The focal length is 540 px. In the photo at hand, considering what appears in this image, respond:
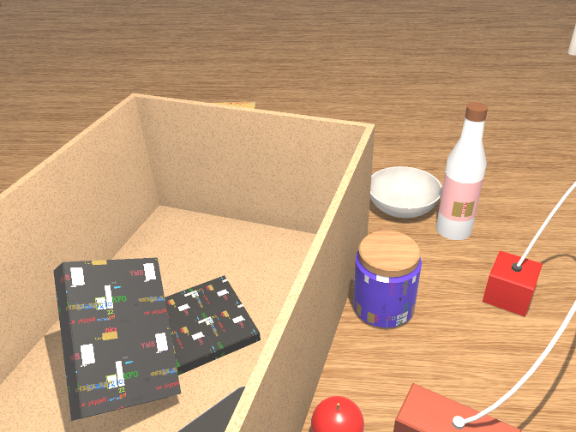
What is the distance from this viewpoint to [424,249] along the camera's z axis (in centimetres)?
88.4

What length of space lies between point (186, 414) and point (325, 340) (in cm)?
19.1

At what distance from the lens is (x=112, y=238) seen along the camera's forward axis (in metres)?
0.884

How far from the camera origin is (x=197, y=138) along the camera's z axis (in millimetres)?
883

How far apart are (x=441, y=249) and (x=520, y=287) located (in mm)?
167

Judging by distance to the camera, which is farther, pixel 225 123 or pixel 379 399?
pixel 225 123

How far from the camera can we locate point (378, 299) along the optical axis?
0.719m

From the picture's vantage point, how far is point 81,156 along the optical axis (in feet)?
2.548

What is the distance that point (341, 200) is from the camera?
62.9cm

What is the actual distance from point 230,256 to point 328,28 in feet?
3.732

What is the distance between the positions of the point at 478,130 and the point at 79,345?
61.0 cm

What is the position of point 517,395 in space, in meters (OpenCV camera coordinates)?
(0.285, 0.223, 0.662)

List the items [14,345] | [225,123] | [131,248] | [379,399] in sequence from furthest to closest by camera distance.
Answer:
[131,248] → [225,123] → [14,345] → [379,399]

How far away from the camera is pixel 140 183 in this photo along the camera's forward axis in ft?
3.062

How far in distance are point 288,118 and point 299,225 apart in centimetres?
20.2

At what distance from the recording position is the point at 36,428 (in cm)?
65.3

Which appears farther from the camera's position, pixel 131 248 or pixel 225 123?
pixel 131 248

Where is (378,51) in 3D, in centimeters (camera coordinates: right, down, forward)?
(26.9, -49.1, 159.6)

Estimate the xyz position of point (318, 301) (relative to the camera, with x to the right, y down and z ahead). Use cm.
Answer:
(3.4, 9.5, 60.1)

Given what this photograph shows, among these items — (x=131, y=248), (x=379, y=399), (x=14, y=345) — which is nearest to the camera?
(x=379, y=399)

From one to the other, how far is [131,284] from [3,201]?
181 mm

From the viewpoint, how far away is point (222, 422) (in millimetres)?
639
